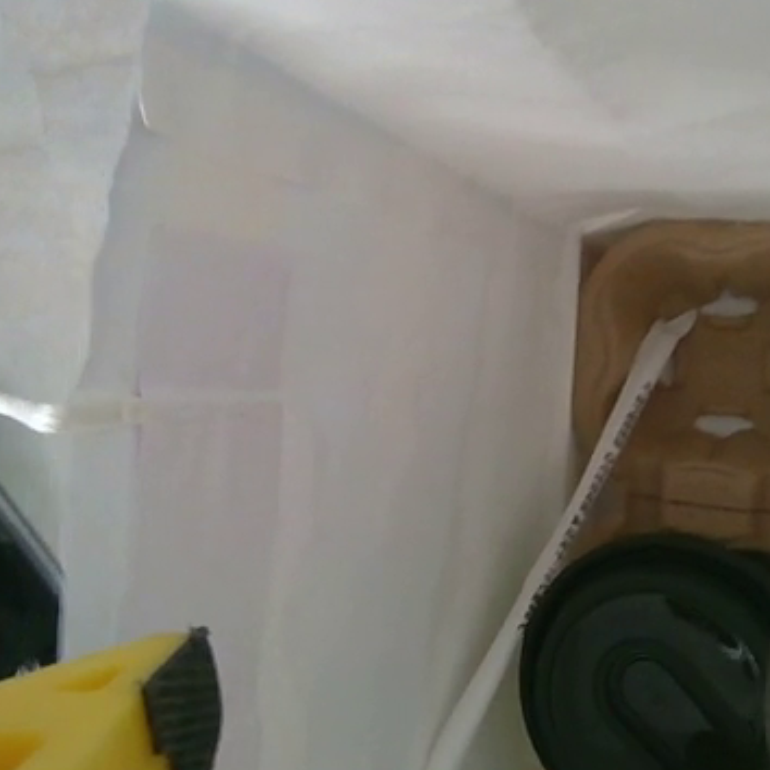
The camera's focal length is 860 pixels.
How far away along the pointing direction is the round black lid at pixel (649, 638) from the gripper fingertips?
0.11 m in the pointing direction.
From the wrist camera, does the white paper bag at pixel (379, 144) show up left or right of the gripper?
Going by the photo, left.
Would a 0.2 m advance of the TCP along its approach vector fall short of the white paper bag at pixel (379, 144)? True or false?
False
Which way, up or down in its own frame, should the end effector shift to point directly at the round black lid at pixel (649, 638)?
Go down.
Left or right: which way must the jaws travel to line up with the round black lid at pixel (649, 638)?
The round black lid at pixel (649, 638)? right.
